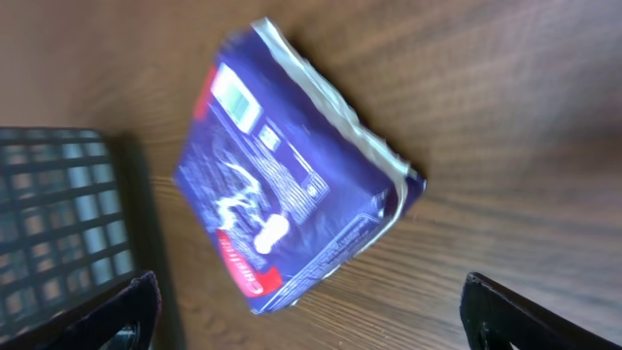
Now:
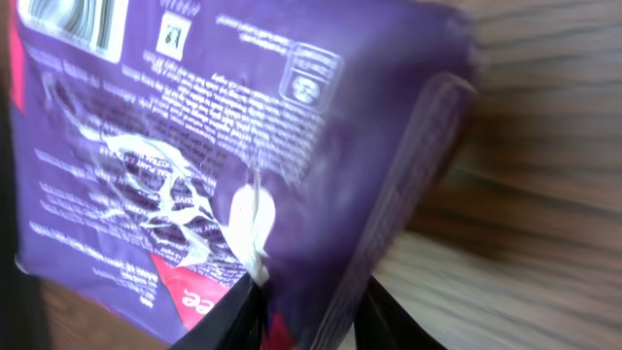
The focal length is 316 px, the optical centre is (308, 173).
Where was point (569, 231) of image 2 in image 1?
[505, 230]
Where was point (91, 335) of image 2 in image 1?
[216, 326]
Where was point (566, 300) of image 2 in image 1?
[513, 274]
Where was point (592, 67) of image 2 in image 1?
[497, 132]
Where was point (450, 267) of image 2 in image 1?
[442, 258]
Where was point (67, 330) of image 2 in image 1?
[199, 323]
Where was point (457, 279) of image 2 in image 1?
[447, 265]
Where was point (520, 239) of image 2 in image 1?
[479, 237]
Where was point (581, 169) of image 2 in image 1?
[504, 191]
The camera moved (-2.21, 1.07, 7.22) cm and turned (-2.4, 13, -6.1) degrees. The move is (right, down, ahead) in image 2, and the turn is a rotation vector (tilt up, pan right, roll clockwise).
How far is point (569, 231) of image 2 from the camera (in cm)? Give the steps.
Same point in image 1: (505, 230)
Lens distortion: small
Without the rotation = (505, 230) rotated by (2.4, -13, 6.1) degrees = (410, 226)
Shift in x = 410 - 569 = -159 px
Pixels from centre = 410 - 308 = 102 px
Depth = (focal length * move right - pixels from centre * move ahead) / shift = (316 * (-2.21) - 102 * 7.22) / (-159) = (-698.36 - 736.44) / (-159) = -1434.8 / (-159) = 9.0 cm
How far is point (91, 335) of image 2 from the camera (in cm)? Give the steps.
Same point in image 1: (216, 326)
Lens distortion: small
Without the rotation = (216, 326) rotated by (2.4, -13, 6.1) degrees = (117, 310)
Shift in x = 117 - 91 = 26 px
Pixels from centre = 117 - 308 = -191 px
Depth = (focal length * move right - pixels from centre * move ahead) / shift = (316 * (-2.21) - (-191) * 7.22) / 26 = (-698.36 - (-1379.02)) / 26 = 680.66 / 26 = 26.2 cm
